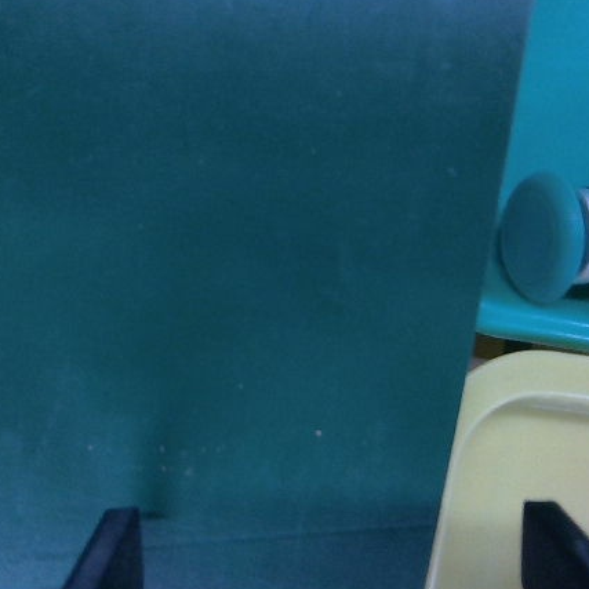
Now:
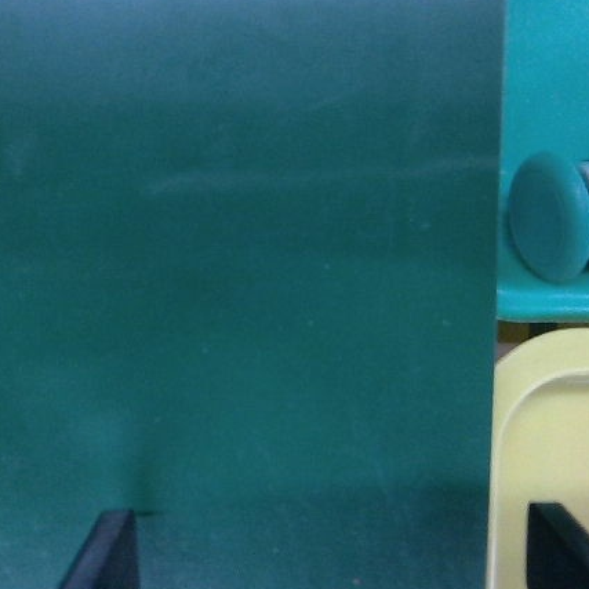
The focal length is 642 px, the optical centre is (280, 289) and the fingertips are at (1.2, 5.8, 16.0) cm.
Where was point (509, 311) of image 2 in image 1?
[488, 324]
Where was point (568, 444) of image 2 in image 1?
[525, 468]
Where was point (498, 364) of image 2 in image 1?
[469, 376]
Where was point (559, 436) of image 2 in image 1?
[517, 459]
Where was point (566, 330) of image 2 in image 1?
[539, 351]
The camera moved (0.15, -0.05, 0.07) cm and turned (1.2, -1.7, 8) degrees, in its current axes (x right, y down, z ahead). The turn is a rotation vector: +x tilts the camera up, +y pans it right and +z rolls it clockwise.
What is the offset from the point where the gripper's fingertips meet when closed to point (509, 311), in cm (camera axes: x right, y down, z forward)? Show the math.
Match in image 1: (488, 324)
Lens distortion: small
Corrected for the turn = (488, 324) rotated by (-1.2, 1.7, -8) degrees = (513, 307)
Parallax in x = 513 - 509 = 4 px, too small to triangulate
Depth by eye: about 19.5 cm
Right of the camera = (x - centre x) * depth / focal length = (509 - 280) * 19.5 / 642 = 7.0 cm
Down from the camera = (y - centre y) * depth / focal length = (311 - 289) * 19.5 / 642 = 0.7 cm
From the fingertips = (right, down, depth) - fingertips = (7.0, 0.7, 19.5) - (1.2, 5.8, 16.0) = (5.8, -5.1, 3.5) cm
If I closed now, would that point be between the fingertips? no
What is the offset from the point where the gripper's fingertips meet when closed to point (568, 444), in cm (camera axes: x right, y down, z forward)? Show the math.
Match in image 1: (525, 468)
Lens distortion: small
Corrected for the turn = (525, 468) rotated by (-1.2, 1.7, -8) degrees = (572, 447)
Parallax in x = 572 - 568 = 4 px, too small to triangulate
Depth by eye: about 22.8 cm
Right of the camera = (x - centre x) * depth / focal length = (568 - 280) * 22.8 / 642 = 10.2 cm
Down from the camera = (y - centre y) * depth / focal length = (444 - 289) * 22.8 / 642 = 5.5 cm
From the fingertips = (right, down, depth) - fingertips = (10.2, 5.5, 22.8) - (1.2, 5.8, 16.0) = (9.0, -0.3, 6.8) cm
If I closed now, would that point be between the fingertips? no
